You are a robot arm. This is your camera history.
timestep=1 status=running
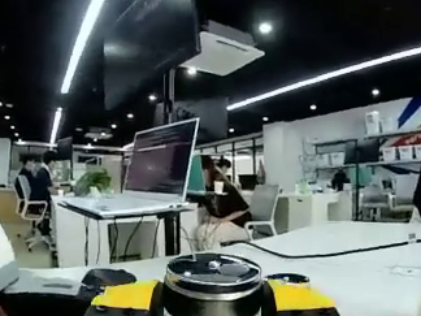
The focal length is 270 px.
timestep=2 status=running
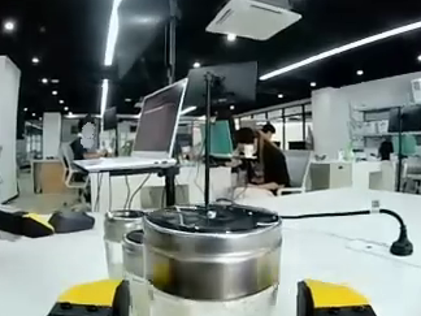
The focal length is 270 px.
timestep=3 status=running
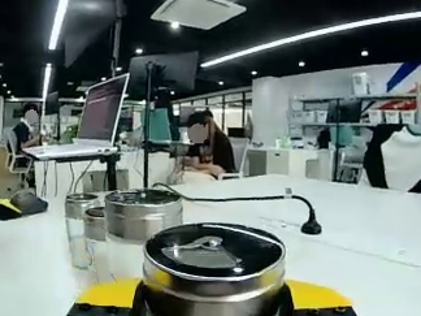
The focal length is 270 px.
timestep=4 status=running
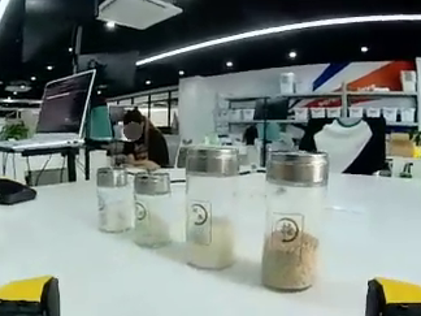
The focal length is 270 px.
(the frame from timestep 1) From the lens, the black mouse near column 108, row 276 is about 0.4 meters away.
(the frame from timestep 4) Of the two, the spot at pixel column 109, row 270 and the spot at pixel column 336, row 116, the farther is the spot at pixel column 336, row 116.
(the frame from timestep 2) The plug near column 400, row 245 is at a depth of 0.3 meters.
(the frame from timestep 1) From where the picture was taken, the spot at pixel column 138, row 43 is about 0.8 meters away.
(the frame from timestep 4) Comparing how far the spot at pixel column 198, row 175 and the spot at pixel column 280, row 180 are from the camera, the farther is the spot at pixel column 198, row 175.
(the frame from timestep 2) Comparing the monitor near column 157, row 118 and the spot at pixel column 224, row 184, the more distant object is the spot at pixel column 224, row 184.
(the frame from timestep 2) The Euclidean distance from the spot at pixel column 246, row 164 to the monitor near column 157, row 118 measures 1.6 meters.
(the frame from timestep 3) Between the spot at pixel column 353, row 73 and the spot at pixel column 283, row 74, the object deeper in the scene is the spot at pixel column 283, row 74.
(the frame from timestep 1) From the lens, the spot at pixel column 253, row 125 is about 6.1 meters away.
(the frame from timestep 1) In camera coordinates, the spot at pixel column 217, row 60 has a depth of 3.4 meters.
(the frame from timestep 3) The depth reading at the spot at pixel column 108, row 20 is 0.7 meters.
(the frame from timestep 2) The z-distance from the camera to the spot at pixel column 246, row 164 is 2.4 meters.
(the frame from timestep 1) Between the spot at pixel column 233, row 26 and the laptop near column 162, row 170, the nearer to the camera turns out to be the laptop near column 162, row 170.
